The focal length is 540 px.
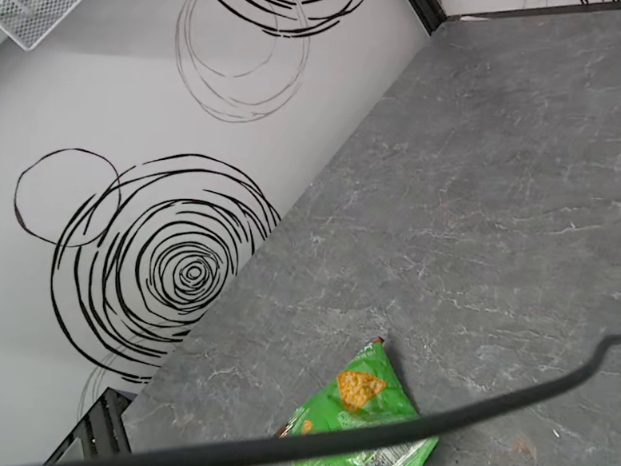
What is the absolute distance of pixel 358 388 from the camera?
442mm

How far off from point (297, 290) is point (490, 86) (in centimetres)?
32.9

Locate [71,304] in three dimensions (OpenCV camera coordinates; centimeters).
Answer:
(-30.5, 8.4, 74.8)

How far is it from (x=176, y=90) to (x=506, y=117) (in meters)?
0.434

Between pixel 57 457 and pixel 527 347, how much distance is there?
0.651 meters

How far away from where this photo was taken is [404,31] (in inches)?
33.97

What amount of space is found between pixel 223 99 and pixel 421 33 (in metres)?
0.358

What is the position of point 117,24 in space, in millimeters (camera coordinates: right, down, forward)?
(-236, -247, 690)

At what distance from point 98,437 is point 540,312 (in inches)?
22.92

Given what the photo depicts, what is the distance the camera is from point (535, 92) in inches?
22.28

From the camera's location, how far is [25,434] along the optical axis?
2.509 feet

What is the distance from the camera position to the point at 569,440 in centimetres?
33.9

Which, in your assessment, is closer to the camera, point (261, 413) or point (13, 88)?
point (261, 413)

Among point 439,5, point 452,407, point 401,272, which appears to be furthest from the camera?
point 439,5

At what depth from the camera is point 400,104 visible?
74.7 cm

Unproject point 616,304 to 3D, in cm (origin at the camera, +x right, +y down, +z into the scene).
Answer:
(22.3, 4.9, 36.7)

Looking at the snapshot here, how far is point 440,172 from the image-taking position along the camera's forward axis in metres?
0.596

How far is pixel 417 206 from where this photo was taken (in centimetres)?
58.7

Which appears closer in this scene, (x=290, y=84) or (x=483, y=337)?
(x=483, y=337)

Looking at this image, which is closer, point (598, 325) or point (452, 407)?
point (598, 325)

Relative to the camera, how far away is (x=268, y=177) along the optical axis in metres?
0.825

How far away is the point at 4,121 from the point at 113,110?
11.7 cm

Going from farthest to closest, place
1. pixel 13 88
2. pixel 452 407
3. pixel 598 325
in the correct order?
pixel 13 88 > pixel 452 407 > pixel 598 325
